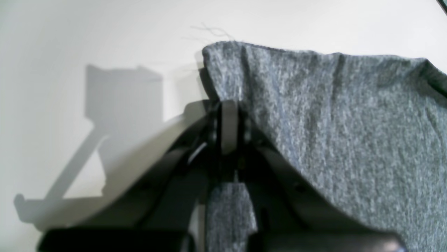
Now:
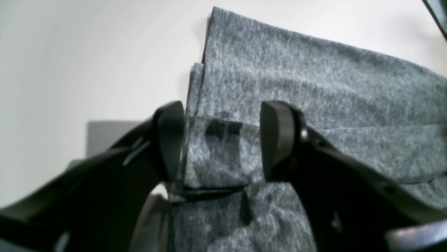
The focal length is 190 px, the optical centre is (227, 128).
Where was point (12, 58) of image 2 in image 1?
out of view
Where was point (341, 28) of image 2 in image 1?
out of view
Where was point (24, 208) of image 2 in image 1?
on the gripper
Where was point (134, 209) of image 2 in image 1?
on the gripper
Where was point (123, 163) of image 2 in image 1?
on the gripper
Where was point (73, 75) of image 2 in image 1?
out of view
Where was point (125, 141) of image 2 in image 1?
on the gripper
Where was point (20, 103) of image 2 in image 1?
out of view
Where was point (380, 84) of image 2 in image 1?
out of view
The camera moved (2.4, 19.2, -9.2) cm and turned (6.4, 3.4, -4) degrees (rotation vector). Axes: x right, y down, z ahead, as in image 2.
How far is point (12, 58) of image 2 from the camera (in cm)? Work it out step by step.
In image 1: out of view, so can't triangulate
Depth ≈ 15.5 cm
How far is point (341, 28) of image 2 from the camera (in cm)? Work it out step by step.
In image 1: out of view, so can't triangulate
Depth ≈ 22.3 cm
